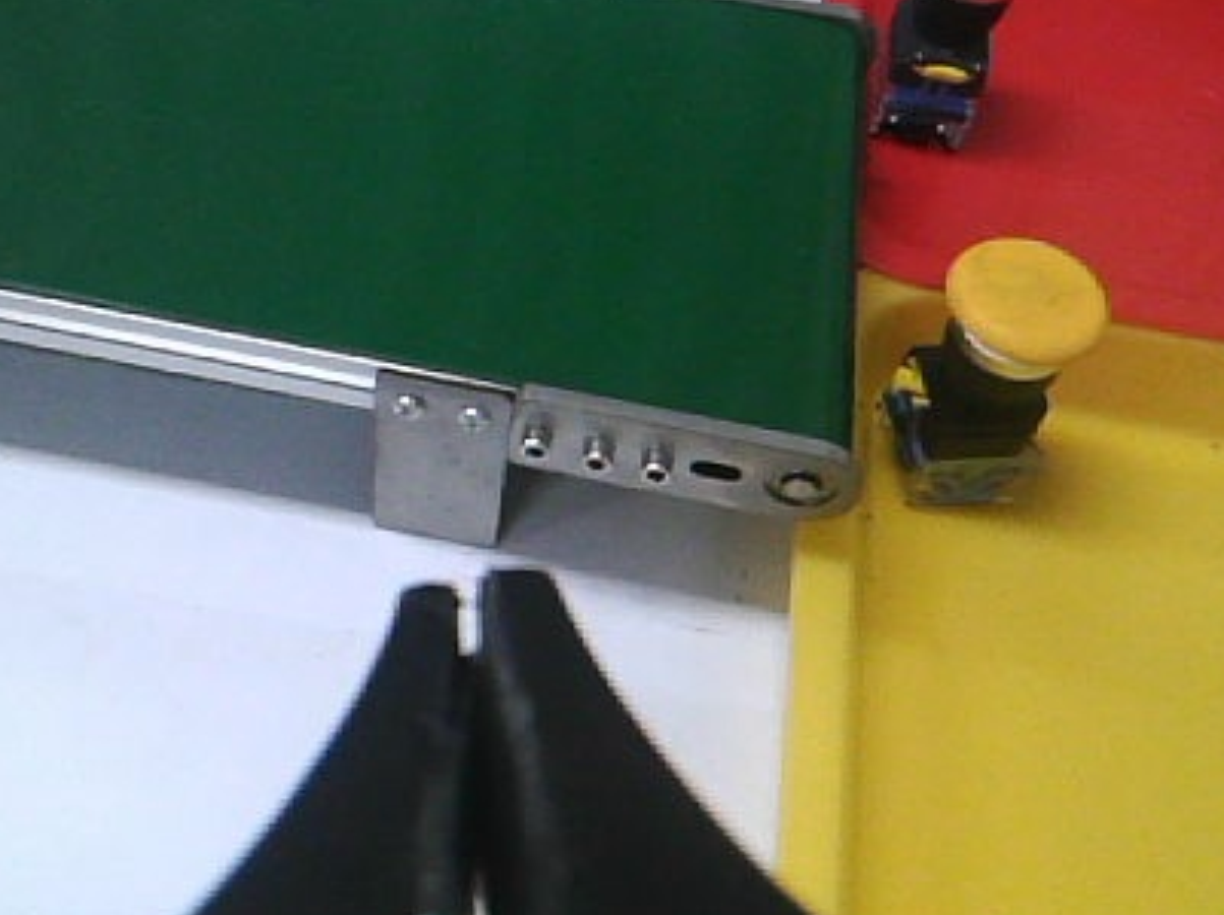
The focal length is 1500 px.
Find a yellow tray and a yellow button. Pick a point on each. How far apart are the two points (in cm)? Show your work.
Yellow tray: at (1118, 791), depth: about 36.2 cm
Yellow button: at (1030, 306), depth: about 36.0 cm
Offset in the image plane: about 11.8 cm
Depth offset = 36.2 - 36.0 = 0.2 cm
Distance = sqrt(offset in the image plane^2 + depth offset^2) = sqrt(11.8^2 + 0.2^2) = 11.8 cm
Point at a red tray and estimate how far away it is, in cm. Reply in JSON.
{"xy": [1219, 114], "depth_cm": 51.6}
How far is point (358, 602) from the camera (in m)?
0.387
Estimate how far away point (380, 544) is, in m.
0.398
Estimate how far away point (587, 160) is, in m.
0.395
